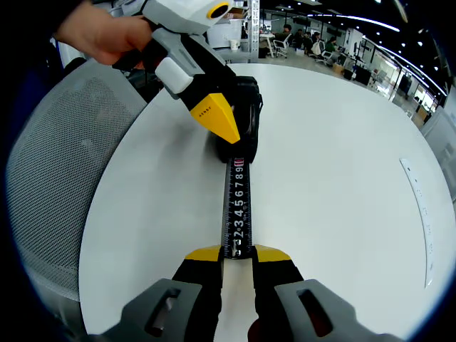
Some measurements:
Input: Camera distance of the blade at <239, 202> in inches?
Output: 5.4 inches
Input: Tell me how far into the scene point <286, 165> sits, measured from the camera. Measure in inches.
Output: 6.9 inches
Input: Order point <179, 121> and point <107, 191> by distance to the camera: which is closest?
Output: point <107, 191>
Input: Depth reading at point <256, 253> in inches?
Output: 3.6 inches
